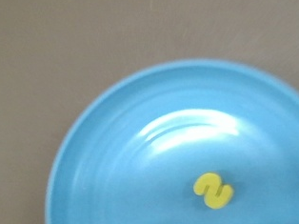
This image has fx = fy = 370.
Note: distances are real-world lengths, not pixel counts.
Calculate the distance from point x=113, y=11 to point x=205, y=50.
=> 7 centimeters.
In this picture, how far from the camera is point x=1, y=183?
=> 28 centimeters.
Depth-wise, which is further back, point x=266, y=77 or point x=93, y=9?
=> Point x=93, y=9.
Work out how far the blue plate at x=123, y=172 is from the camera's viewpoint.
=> 26 centimeters.
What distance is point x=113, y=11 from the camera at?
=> 27 centimeters.
